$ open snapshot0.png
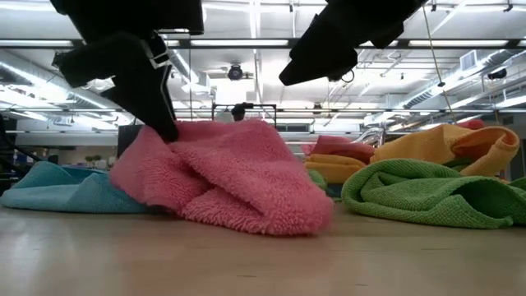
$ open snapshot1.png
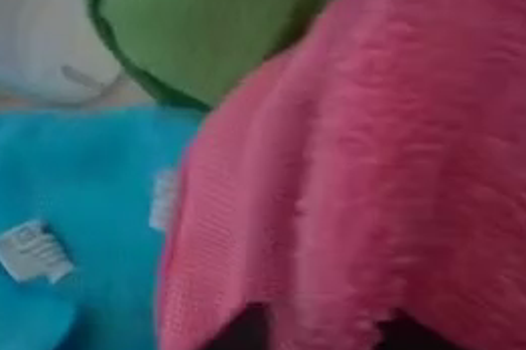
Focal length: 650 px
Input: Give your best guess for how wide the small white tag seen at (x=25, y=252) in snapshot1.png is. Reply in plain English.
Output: The small white tag seen at (x=25, y=252) in snapshot1.png measures 19 mm across.
